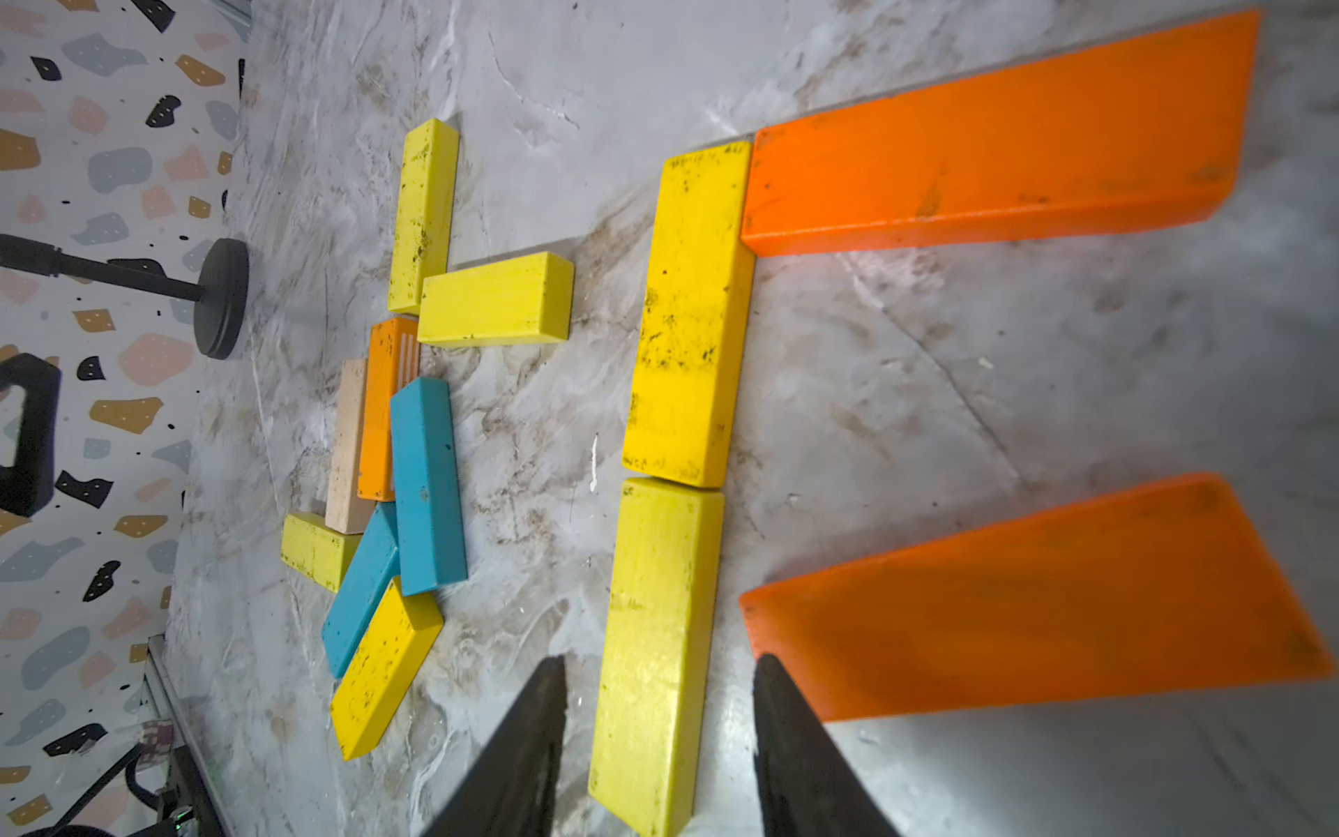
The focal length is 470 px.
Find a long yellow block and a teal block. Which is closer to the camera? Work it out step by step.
Long yellow block: at (667, 550), depth ≈ 13.0 cm
Teal block: at (420, 405), depth ≈ 21.4 cm
Comparison: 13.0 < 21.4
Closer: long yellow block
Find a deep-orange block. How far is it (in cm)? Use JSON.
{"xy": [1090, 141], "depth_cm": 8.6}
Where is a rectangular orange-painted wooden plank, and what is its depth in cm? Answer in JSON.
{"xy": [392, 353], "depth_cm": 23.7}
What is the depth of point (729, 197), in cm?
12.9
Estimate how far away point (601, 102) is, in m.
0.18
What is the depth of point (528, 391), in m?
0.19
